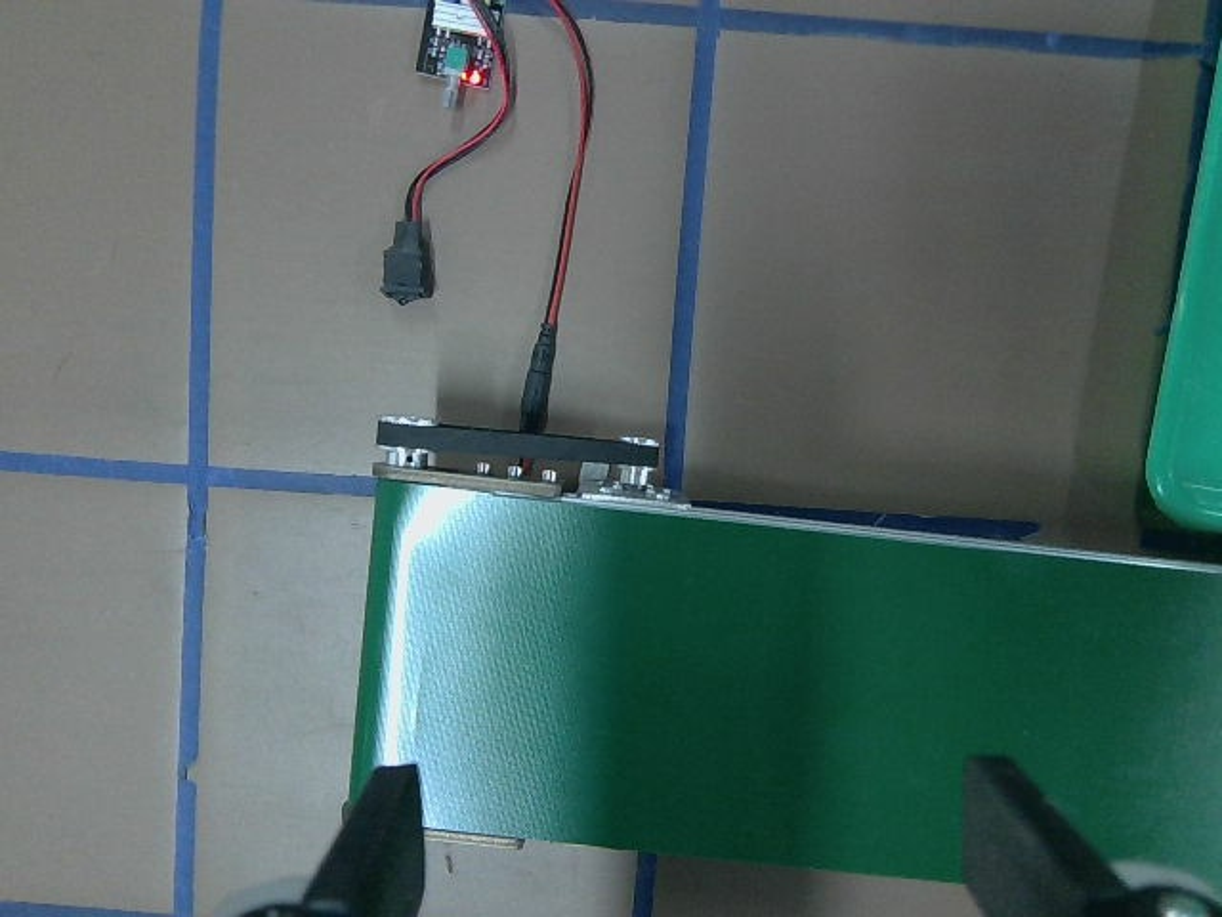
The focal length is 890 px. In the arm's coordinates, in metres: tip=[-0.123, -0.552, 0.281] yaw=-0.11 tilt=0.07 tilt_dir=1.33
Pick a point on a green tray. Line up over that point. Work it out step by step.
Green tray: at (1186, 440)
Where the gripper would land: (645, 578)
Gap right in the picture ≈ 0.269 m
Gap up in the picture ≈ 0.052 m
Picture right, in the arm's axes = (cos(yaw), sin(yaw)) = (cos(-0.11), sin(-0.11)) = (0.994, -0.110)
Picture up, in the arm's axes = (-sin(yaw), cos(yaw)) = (0.110, 0.994)
Move = gap right × picture right + gap up × picture up = 0.269 × (0.994, -0.110) + 0.052 × (0.110, 0.994) = (0.273, 0.022) m
Goal = tip + move = (-0.123, -0.552) + (0.273, 0.022) = (0.150, -0.530) m
Distance to move = √(0.273² + 0.022²) = 0.274 m
Lined up before the move (within 0.02 m)? 0.274 ≥ 0.02, so no
